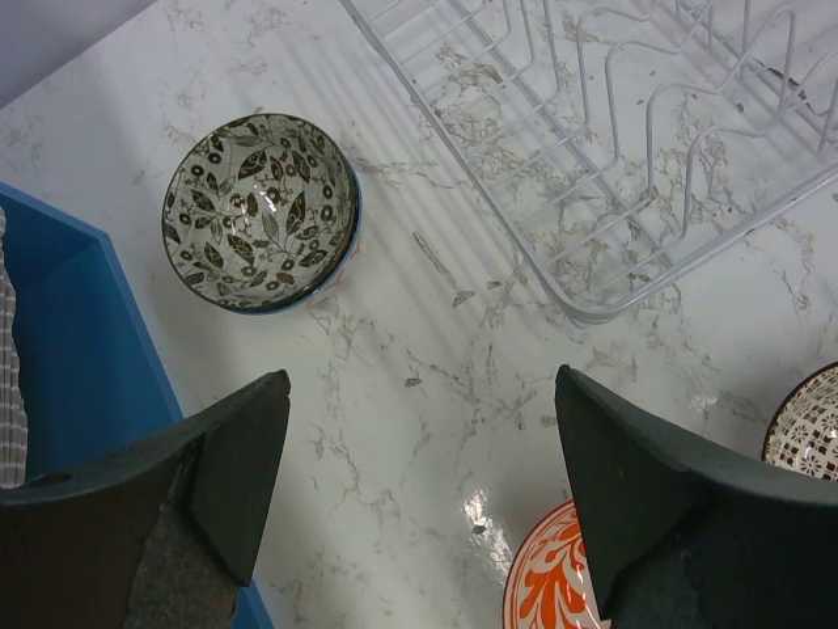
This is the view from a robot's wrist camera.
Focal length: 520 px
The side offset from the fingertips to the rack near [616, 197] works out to 121 mm to the right.
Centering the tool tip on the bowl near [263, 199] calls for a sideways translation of 106 mm to the left.
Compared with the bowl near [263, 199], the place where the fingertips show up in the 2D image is lower.
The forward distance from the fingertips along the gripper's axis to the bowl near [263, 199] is 195 mm.
